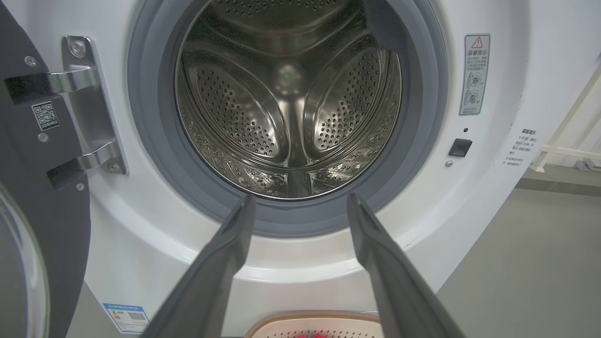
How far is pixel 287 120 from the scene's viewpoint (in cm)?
63.1

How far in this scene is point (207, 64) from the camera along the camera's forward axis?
0.546m

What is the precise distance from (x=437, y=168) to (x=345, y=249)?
0.184 meters

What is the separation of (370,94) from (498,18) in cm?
39.6

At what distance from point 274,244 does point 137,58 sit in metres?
0.288

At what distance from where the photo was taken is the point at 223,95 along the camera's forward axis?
23.16 inches

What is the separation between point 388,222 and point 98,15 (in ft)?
1.353

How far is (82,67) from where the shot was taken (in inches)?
8.05

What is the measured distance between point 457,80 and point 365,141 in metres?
0.383

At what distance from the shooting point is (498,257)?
834mm

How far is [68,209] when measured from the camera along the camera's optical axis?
208 millimetres

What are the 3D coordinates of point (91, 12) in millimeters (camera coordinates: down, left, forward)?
(-152, 189, 188)

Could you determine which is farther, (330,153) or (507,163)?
(330,153)

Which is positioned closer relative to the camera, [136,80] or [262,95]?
[136,80]

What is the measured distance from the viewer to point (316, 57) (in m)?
0.537

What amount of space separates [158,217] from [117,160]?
0.092 meters

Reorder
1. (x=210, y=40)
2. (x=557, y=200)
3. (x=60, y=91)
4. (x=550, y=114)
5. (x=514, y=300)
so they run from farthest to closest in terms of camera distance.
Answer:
(x=557, y=200) > (x=514, y=300) > (x=210, y=40) > (x=550, y=114) > (x=60, y=91)

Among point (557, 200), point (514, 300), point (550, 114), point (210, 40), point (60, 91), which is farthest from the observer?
point (557, 200)

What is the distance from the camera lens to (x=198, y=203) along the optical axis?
30.6 centimetres

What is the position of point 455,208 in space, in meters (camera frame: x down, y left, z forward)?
(0.037, -0.217, 0.321)

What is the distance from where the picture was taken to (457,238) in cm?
35.3

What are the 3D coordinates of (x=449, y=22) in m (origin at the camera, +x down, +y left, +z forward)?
(-0.156, -0.143, 0.215)

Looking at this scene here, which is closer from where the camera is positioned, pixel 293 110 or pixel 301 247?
pixel 301 247
